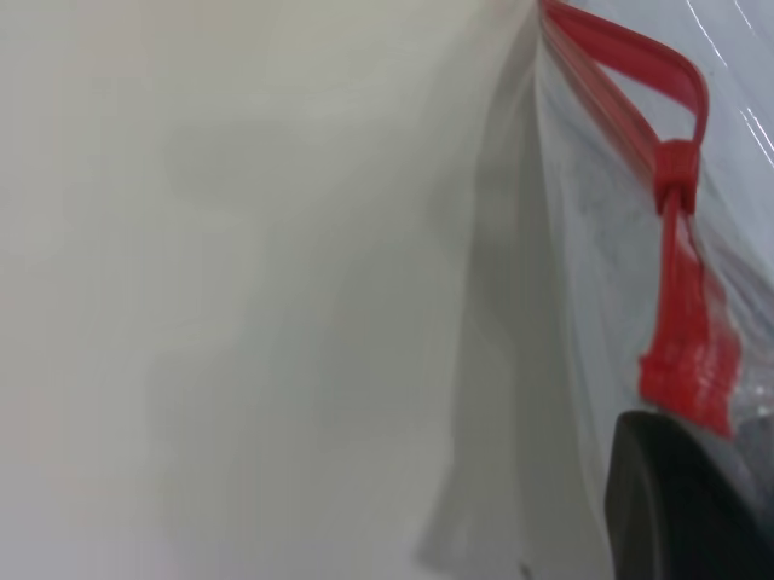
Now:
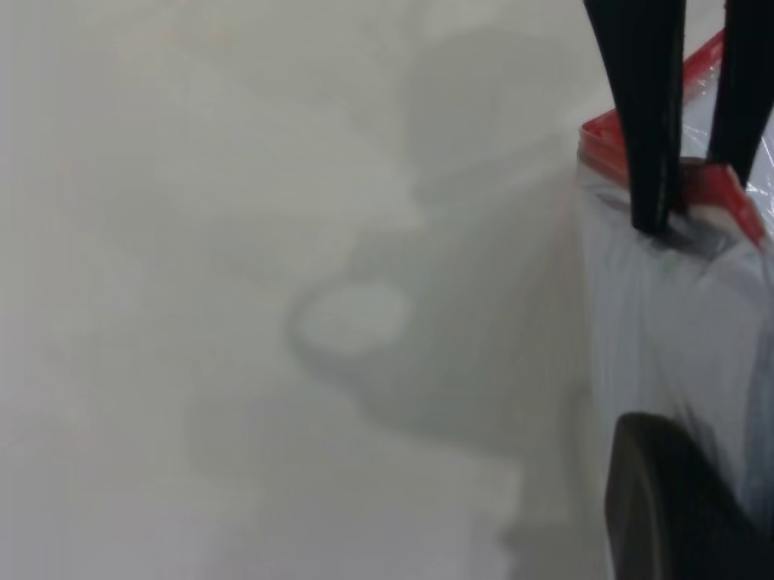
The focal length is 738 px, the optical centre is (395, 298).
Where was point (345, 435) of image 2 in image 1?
[297, 99]
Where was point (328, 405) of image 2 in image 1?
[284, 71]
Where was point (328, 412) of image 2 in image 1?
[283, 77]
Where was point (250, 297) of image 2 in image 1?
out of view
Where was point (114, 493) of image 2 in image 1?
[57, 114]
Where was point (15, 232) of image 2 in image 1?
out of view
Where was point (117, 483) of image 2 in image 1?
[62, 106]
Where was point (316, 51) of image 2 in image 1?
out of view
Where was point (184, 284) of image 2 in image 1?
out of view
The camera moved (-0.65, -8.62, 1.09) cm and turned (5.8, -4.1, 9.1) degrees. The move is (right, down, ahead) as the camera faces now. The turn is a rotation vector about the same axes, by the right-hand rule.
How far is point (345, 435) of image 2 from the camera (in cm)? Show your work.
In image 1: (297, 99)
Lens distortion: small
Without the rotation = (297, 99) rotated by (-5.8, 4.1, -9.1) degrees = (328, 191)
Parallax in y = 191 - 435 = -244 px
Pixels from centre = 191 - 298 = -107 px
Depth = (focal length * move down - pixels from centre * move ahead) / parallax = (738 * (-8.62) - (-107) * 1.09) / (-244) = (-6361.56 - (-116.63)) / (-244) = -6244.93 / (-244) = 25.6 cm
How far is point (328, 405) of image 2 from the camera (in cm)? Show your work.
In image 1: (284, 71)
Lens distortion: small
Without the rotation = (284, 71) rotated by (-5.8, 4.1, -9.1) degrees = (312, 167)
Parallax in y = 167 - 405 = -238 px
Pixels from centre = 167 - 298 = -131 px
Depth = (focal length * move down - pixels from centre * move ahead) / parallax = (738 * (-8.62) - (-131) * 1.09) / (-238) = (-6361.56 - (-142.79)) / (-238) = -6218.77 / (-238) = 26.1 cm
